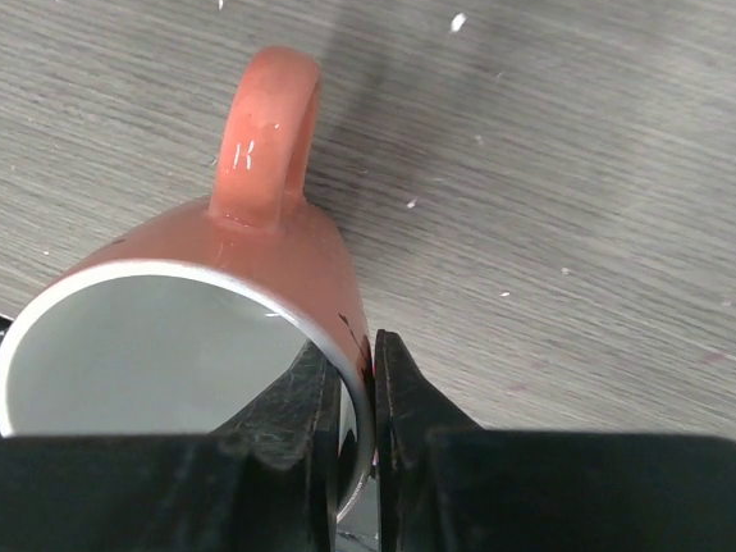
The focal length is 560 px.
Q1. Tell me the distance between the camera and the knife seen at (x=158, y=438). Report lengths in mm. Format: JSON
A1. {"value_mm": null}

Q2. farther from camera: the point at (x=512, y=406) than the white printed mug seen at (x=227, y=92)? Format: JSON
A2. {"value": null}

Q3. Of the point at (x=10, y=299) and the point at (x=609, y=85), which sits deeper in the scene? Format: JSON
A3. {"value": "point at (x=10, y=299)"}

Q4. Quick check: how far is the point at (x=195, y=163) from the pink mug seen at (x=246, y=240) (mm)? Format: JSON
A4. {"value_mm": 110}

